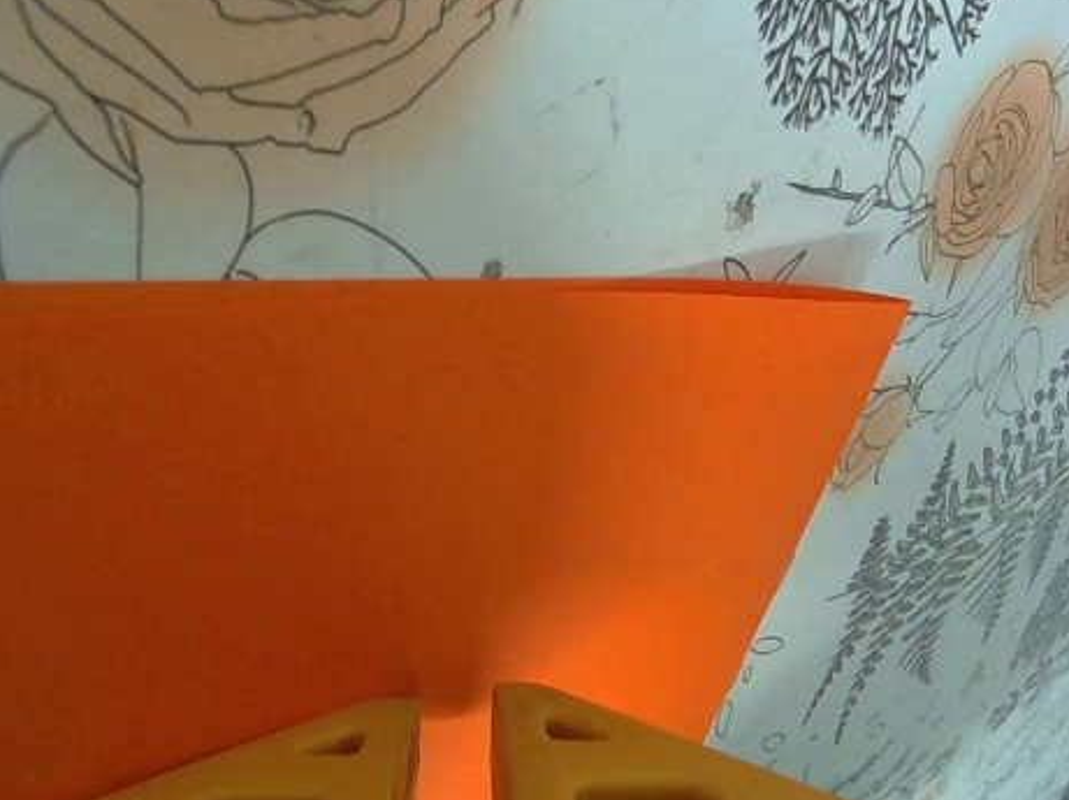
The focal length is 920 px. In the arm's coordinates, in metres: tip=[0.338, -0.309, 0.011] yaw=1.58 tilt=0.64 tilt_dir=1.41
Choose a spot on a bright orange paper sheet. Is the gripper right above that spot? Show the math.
Bright orange paper sheet: at (228, 513)
Spot straight below the gripper: (445, 725)
Offset right in the picture ≈ -0.019 m
Offset up in the picture ≈ 0.036 m
Picture right, in the arm's axes = (cos(yaw), sin(yaw)) = (cos(1.58), sin(1.58)) = (-0.009, 1.000)
Picture up, in the arm's axes = (-sin(yaw), cos(yaw)) = (-1.000, -0.009)
Move = offset right × picture right + offset up × picture up = -0.019 × (-0.009, 1.000) + 0.036 × (-1.000, -0.009) = (-0.036, -0.019) m
New position = tip + move = (0.338, -0.309) + (-0.036, -0.019) = (0.302, -0.328) m
Distance to move = √((-0.036)² + (-0.019)²) = 0.041 m
Lined up (within 0.02 m)? 0.041 ≥ 0.02, so no
